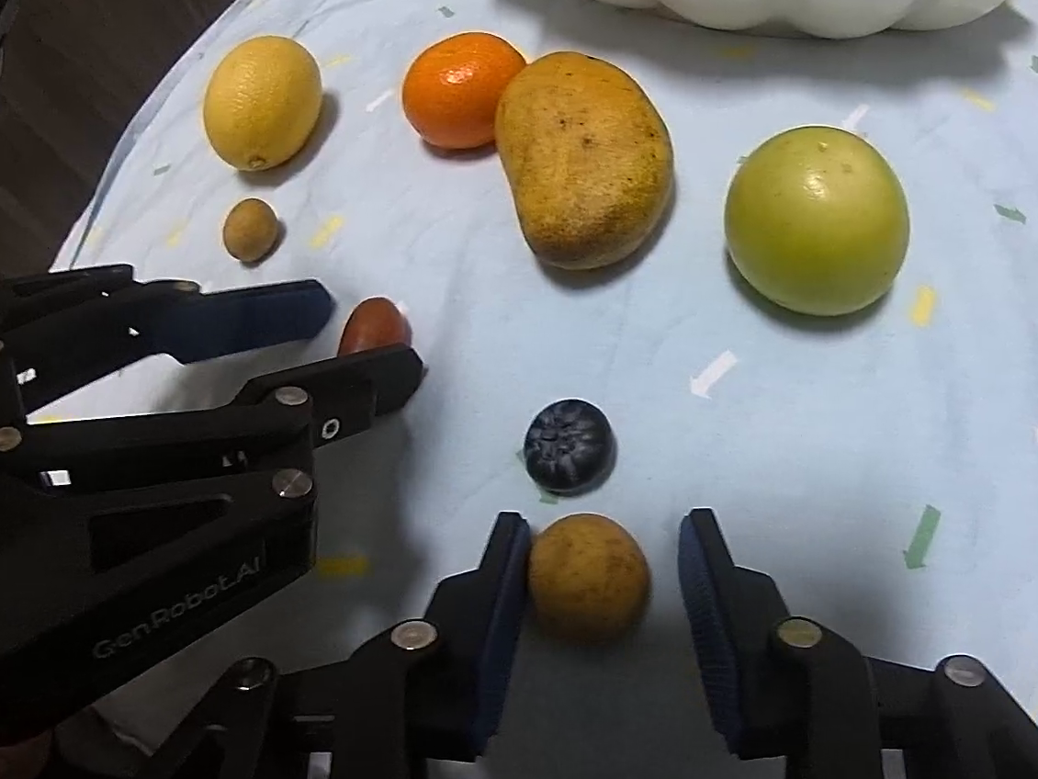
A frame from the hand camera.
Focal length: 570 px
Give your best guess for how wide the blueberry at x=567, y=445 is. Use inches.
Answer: 0.8 inches
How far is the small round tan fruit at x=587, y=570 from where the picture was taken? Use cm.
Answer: 10.6 centimetres
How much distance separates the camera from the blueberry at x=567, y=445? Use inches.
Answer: 4.9 inches
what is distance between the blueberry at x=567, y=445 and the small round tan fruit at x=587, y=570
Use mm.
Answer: 30 millimetres
